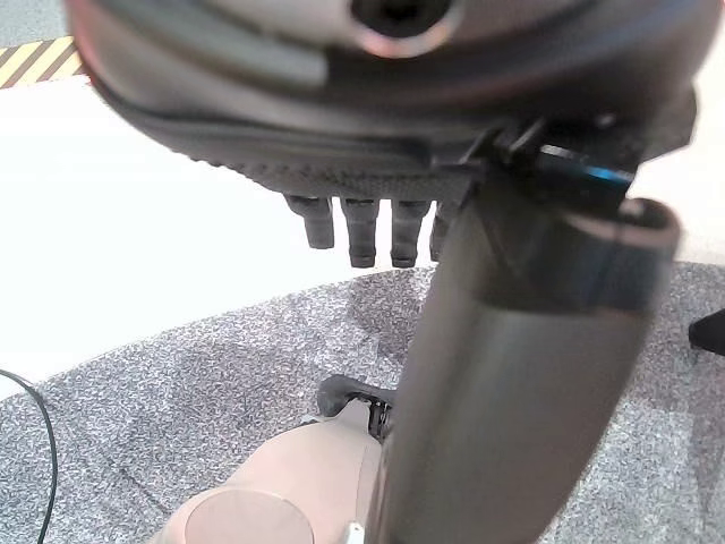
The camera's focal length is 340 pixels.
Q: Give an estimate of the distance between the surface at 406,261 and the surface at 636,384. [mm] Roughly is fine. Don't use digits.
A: four hundred ninety-eight millimetres
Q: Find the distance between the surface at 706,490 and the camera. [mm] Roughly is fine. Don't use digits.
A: four hundred seventy-nine millimetres
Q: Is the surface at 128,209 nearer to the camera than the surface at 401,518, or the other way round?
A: the surface at 401,518
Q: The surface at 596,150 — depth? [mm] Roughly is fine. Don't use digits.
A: sixty-one millimetres
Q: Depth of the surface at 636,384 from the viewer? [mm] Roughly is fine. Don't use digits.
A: five hundred millimetres
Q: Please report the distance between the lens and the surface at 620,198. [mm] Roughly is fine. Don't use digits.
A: sixty-one millimetres
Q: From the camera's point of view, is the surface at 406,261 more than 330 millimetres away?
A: no
